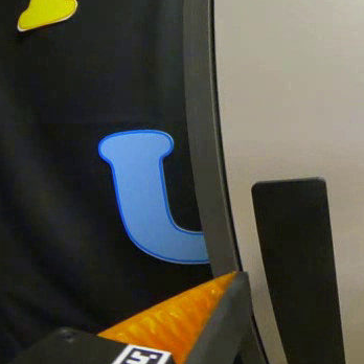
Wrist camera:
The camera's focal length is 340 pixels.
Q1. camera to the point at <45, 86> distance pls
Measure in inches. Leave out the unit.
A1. 26.3

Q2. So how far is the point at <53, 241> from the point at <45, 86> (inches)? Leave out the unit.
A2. 14.0

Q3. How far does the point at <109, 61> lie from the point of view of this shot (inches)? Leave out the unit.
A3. 24.9

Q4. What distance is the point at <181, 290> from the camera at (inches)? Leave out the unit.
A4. 26.3

